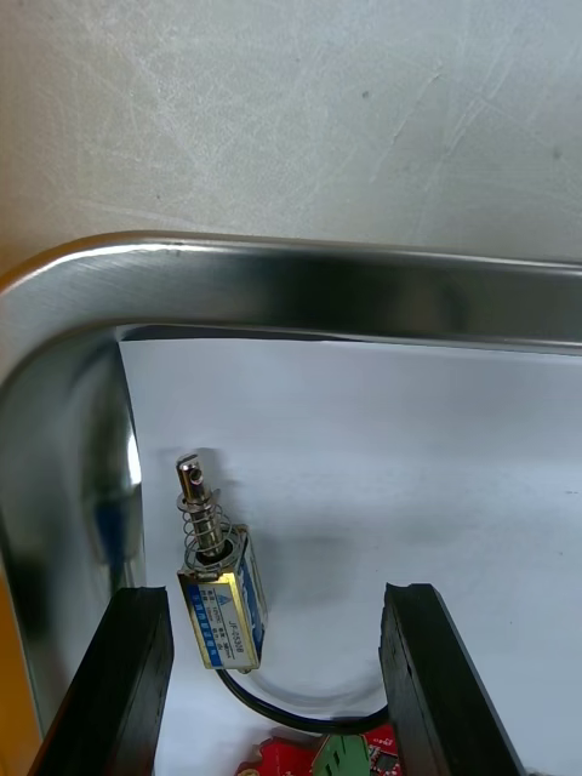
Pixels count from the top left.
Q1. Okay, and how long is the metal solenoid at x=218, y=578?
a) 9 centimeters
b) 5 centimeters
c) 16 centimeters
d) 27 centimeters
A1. b) 5 centimeters

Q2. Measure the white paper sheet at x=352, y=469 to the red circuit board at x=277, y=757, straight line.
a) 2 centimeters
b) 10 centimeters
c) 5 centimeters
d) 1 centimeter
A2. b) 10 centimeters

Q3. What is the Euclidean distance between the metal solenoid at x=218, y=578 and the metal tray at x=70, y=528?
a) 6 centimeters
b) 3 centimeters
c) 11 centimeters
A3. b) 3 centimeters

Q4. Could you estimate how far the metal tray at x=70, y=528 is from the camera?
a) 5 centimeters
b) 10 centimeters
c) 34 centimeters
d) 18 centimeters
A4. b) 10 centimeters

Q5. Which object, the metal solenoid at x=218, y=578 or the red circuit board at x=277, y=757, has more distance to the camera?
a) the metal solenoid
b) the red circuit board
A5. b) the red circuit board

